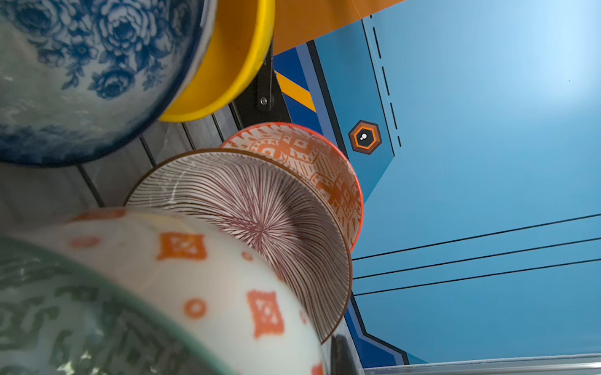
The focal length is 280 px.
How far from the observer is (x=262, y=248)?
184 millimetres

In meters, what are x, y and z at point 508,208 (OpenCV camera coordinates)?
(0.299, 0.029, 0.382)

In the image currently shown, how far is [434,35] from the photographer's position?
32.9cm

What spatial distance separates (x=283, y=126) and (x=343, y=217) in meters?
0.081

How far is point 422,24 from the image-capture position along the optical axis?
1.076 feet

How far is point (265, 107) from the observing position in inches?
9.45

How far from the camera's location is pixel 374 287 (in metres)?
0.493

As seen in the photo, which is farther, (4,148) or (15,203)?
(15,203)

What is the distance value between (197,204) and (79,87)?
0.070 metres

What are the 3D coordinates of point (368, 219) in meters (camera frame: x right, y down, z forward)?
(0.109, 0.048, 0.445)

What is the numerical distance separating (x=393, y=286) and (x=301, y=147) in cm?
36.6

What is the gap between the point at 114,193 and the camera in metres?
0.165

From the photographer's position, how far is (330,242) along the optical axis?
13.7 cm

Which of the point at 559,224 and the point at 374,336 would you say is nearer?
the point at 559,224

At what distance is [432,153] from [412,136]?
0.120ft

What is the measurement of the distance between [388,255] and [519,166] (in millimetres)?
224

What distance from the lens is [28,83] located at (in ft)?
0.381

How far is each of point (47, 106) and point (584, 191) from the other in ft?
1.737

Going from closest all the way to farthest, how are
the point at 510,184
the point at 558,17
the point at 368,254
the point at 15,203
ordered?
1. the point at 15,203
2. the point at 558,17
3. the point at 510,184
4. the point at 368,254

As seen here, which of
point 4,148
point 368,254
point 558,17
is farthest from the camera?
point 368,254

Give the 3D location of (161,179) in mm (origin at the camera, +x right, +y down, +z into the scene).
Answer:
(-62, -3, 134)

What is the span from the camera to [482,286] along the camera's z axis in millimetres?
439

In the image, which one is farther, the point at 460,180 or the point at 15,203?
the point at 460,180
